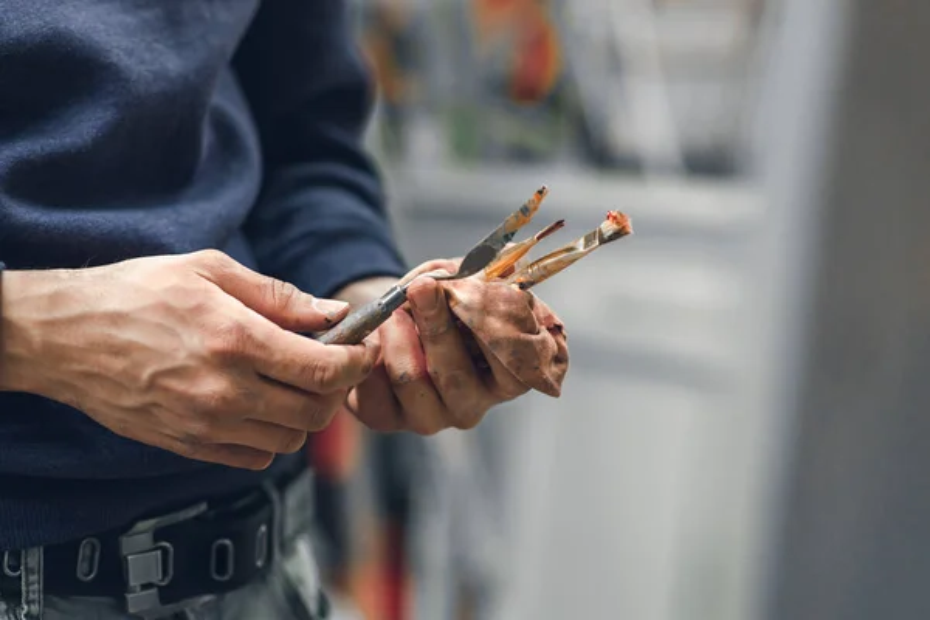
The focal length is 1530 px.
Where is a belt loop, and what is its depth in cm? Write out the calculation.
Pixel: (275, 520)
Edge pixels: (272, 482), (276, 555)
Apparent size = √((276 − 272)² + (555 − 482)²) = 73 px
Real size ≈ 5.0 cm
Distance = focal length × real size / apparent size = 1530 × 5.0 / 73 = 104.8 cm
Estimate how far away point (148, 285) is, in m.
0.822
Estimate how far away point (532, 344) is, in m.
0.905
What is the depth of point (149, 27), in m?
0.973
